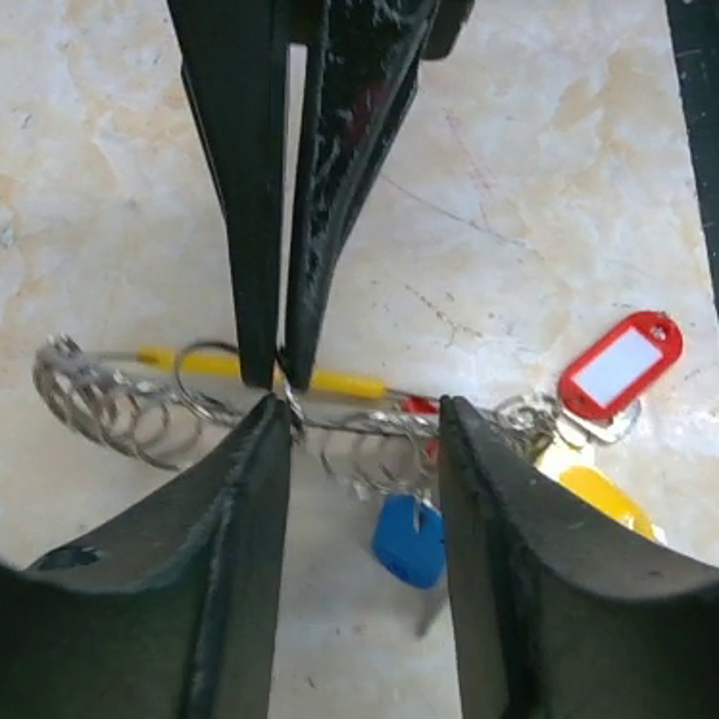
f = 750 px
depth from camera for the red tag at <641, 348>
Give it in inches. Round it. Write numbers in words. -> Ten inches
